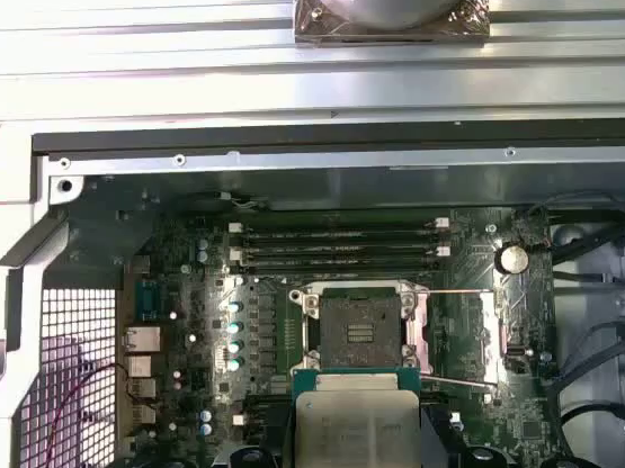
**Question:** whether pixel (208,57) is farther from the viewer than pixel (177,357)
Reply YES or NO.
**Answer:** YES

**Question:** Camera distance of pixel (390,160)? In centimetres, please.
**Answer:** Estimated at 18.6 centimeters.

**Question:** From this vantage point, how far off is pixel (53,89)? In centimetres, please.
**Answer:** Pixel (53,89) sits about 38.4 centimeters away.

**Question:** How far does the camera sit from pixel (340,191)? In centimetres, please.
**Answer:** The camera is 28.6 centimeters from pixel (340,191).

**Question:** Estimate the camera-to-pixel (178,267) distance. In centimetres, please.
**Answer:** Approximately 33.7 centimeters.

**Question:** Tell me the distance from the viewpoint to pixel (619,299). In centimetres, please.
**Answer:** It's about 32.6 centimeters away.

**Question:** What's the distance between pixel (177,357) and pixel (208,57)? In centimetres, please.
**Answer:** It's about 24.5 centimeters.

